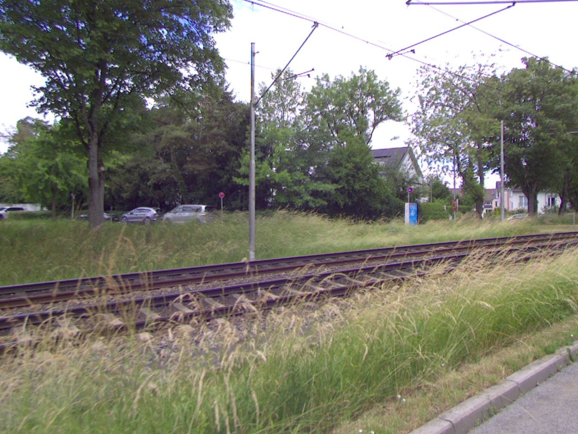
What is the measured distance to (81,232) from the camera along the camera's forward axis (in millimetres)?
16237

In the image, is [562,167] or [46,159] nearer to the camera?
[46,159]

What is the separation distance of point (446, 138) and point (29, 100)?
23.1 metres

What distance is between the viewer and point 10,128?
158 feet

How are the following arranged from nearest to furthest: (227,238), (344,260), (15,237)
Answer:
1. (344,260)
2. (15,237)
3. (227,238)

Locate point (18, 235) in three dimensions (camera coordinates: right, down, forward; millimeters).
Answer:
(-9038, 603, 15260)

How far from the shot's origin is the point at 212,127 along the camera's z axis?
40.8 m

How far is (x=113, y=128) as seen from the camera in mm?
16701

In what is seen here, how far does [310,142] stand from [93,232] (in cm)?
2658

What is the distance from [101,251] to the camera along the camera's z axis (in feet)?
52.3

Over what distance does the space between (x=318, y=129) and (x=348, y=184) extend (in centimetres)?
554

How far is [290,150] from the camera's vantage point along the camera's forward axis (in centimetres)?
3960

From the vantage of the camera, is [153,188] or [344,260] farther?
[153,188]

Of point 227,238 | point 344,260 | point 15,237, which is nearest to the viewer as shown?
point 344,260

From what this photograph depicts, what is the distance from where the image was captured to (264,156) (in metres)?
44.5

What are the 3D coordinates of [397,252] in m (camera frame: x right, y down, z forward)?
(3.61, 1.12, 15.54)

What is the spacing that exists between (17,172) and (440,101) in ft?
95.0

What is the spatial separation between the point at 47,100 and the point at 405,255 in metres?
14.8

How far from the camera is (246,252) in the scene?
17.6 m

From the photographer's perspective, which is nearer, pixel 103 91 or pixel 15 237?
pixel 15 237

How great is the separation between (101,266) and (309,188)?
26.1m

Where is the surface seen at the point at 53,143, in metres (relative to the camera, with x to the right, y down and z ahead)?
(-9.29, -2.81, 17.91)

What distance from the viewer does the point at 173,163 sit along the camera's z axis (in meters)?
44.7
